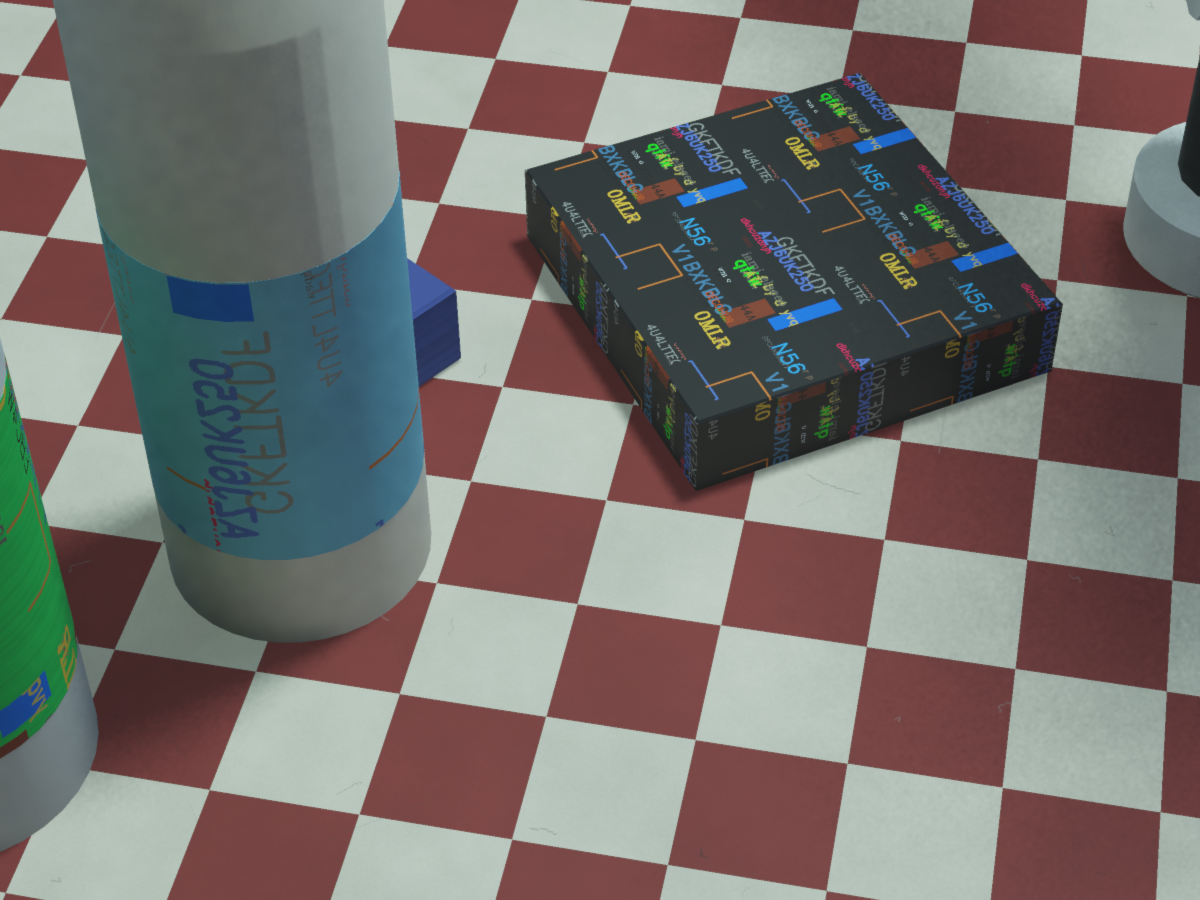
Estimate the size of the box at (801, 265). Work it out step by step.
Real span ≈ 14.7 cm
Edge pixels: (593, 336), (976, 207)
Span in the image = sqrt((976 - 593)^2 + (336 - 207)^2) = 404 px
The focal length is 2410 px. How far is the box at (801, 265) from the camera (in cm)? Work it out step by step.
Depth = focal length * real span / span in the image = 2410 * 14.7 / 404 = 87.7 cm
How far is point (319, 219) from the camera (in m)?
0.663
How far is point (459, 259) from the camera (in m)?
0.911
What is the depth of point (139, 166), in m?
0.646
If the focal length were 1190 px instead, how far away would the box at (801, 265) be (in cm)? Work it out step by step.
Depth = focal length * real span / span in the image = 1190 * 14.7 / 404 = 43.3 cm
